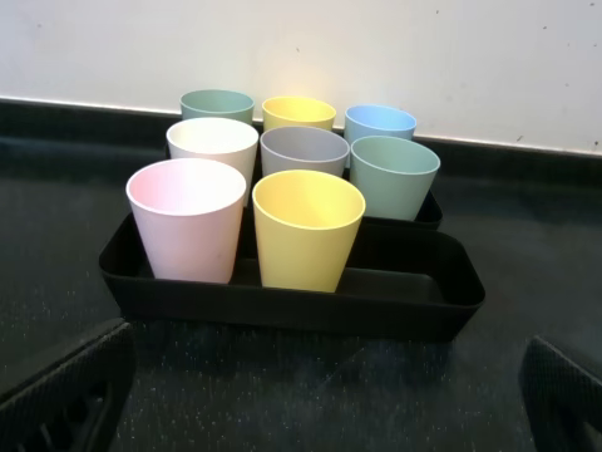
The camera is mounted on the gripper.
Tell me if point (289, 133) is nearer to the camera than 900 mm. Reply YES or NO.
YES
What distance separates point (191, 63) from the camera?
The depth is 456 mm.
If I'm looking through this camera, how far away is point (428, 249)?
It's roughly 338 mm from the lens.
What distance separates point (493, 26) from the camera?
The camera is 424 mm from point (493, 26).
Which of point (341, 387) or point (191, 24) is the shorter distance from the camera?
It looks like point (341, 387) is nearer.
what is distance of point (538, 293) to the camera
Somewhere near 346 mm.
